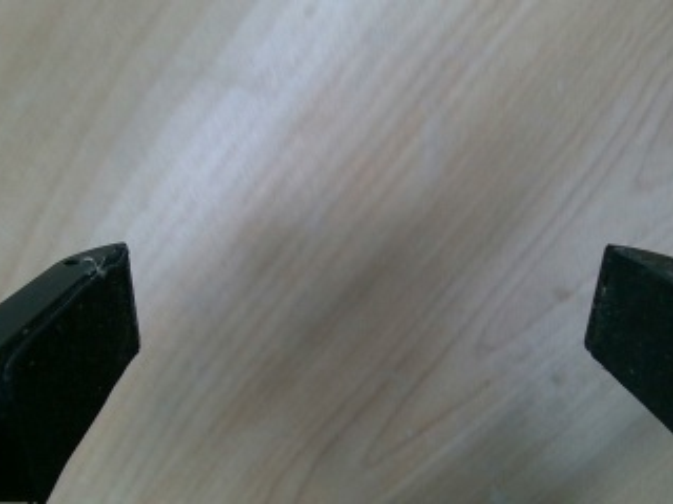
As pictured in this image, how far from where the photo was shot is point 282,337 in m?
0.136

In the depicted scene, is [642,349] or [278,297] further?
[278,297]

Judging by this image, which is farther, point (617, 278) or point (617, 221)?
point (617, 221)

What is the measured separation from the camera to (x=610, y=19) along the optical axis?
0.115 metres

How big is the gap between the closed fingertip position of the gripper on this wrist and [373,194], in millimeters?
24

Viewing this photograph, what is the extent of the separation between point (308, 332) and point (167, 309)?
43 mm

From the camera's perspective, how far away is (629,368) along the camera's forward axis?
0.085m

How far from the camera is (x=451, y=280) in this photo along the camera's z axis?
0.427 ft

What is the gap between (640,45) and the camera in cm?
11.6

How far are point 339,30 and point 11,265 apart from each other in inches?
4.74

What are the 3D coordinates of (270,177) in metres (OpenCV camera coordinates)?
(-0.019, -0.021, 0.127)

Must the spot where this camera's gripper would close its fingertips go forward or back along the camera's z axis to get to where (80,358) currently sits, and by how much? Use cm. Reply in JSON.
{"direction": "back", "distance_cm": 4.3}

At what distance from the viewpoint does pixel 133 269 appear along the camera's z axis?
0.436ft

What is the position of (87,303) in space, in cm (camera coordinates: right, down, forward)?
(-4.0, 0.8, 7.0)

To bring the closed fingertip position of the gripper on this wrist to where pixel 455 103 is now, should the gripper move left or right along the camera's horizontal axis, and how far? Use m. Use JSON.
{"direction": "right", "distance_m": 0.027}

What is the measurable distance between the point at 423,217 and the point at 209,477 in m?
0.108

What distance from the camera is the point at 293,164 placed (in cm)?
12.6

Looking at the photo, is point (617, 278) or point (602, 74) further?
point (602, 74)

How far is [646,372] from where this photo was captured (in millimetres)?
81

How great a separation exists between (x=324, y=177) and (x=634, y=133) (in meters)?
0.080

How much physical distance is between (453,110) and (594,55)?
0.036 m

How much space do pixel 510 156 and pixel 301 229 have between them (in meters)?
0.059

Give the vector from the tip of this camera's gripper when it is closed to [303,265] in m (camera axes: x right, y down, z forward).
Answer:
(-0.014, 0.002, 0.019)

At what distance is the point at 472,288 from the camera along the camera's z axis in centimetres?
13.0

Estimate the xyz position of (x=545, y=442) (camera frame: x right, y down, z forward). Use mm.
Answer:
(62, 57, 138)
